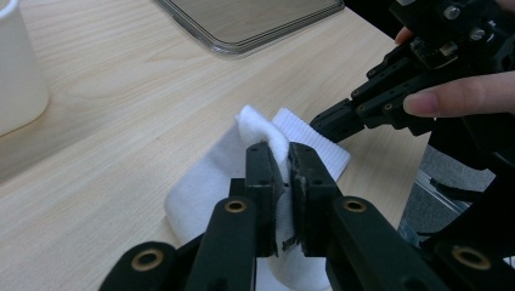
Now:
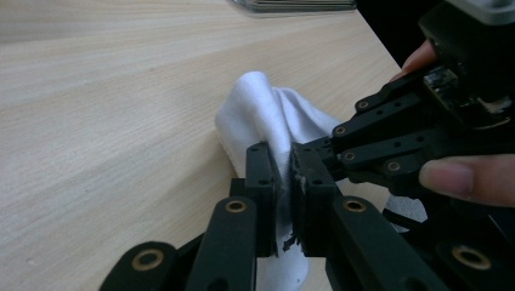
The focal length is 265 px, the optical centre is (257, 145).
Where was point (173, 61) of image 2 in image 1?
[173, 125]
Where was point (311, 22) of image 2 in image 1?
[298, 40]
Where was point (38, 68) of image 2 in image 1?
[74, 166]
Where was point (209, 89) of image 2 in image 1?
[208, 138]
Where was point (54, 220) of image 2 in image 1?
hidden
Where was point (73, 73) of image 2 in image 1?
[99, 161]
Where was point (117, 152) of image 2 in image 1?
[141, 215]
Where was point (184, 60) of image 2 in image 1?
[182, 120]
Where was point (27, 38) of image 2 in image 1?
[64, 146]
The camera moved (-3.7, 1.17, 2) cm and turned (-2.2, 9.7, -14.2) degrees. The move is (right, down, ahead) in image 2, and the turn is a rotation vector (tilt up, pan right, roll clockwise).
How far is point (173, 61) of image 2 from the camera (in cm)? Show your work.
Same point in image 1: (173, 125)
Lens distortion: small
Without the rotation = (173, 125) rotated by (2.2, -9.7, 14.2) degrees = (130, 86)
Disparity in x = 130 - 173 = -43 px
Pixels from centre = 130 - 257 = -127 px
Depth = (focal length * move right - pixels from centre * move ahead) / disparity = (265 * (-3.7) - (-127) * 2) / (-43) = (-980.5 - (-254)) / (-43) = -726.5 / (-43) = 16.9 cm
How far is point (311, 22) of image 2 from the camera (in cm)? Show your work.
Same point in image 1: (298, 40)
Lens distortion: small
Without the rotation = (298, 40) rotated by (2.2, -9.7, 14.2) degrees = (279, 38)
Disparity in x = 279 - 311 = -32 px
Pixels from centre = 279 - 257 = 22 px
Depth = (focal length * move right - pixels from centre * move ahead) / disparity = (265 * (-3.7) - 22 * 2) / (-32) = (-980.5 - 44) / (-32) = -1024.5 / (-32) = 32.0 cm
